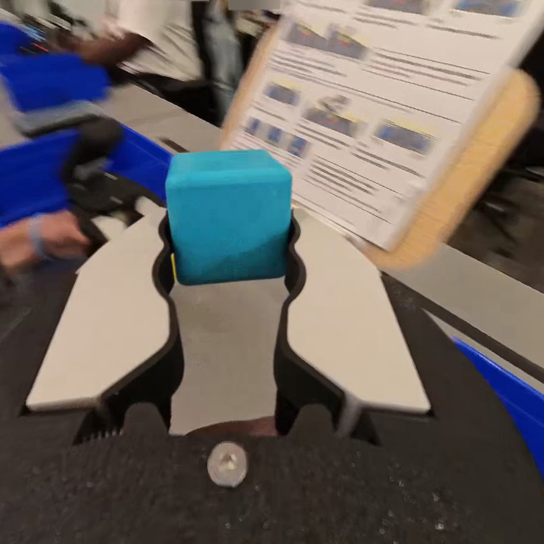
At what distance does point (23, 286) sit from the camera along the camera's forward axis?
1.427ft

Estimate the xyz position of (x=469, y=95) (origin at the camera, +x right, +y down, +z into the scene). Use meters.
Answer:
(0.198, -0.183, 0.346)

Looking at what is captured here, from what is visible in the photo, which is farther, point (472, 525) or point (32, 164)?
point (32, 164)

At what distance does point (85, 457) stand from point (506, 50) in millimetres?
452

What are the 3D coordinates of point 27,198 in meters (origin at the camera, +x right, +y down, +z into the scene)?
(-0.462, -0.139, 0.552)

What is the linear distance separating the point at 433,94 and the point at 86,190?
397 mm

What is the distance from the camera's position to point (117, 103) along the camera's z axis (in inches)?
37.22

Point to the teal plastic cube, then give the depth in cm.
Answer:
(228, 214), 10.7 cm

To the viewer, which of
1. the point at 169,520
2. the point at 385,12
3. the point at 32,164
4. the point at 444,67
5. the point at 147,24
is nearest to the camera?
the point at 169,520

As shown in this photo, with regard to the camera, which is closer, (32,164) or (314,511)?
(314,511)

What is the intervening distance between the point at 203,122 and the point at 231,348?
0.730m

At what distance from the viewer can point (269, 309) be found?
0.480 metres

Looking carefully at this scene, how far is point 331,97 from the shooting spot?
0.409 meters

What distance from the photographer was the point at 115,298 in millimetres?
80

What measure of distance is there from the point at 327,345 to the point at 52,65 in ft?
4.319

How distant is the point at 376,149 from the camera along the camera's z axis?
39.1cm

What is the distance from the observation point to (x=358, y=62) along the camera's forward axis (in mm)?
392

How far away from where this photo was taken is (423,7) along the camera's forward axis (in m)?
0.361
